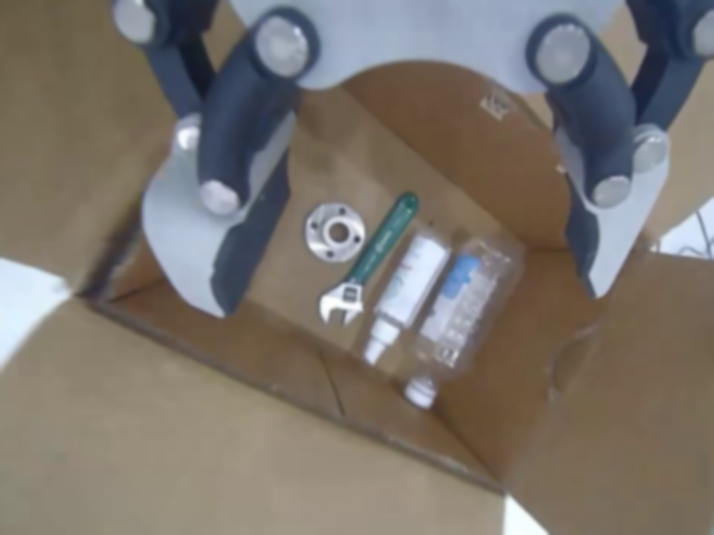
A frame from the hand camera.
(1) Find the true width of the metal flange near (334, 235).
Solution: 5.8cm
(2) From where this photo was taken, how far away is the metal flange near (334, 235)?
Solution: 35.2cm
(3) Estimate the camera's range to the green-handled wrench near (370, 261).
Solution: 36.2cm
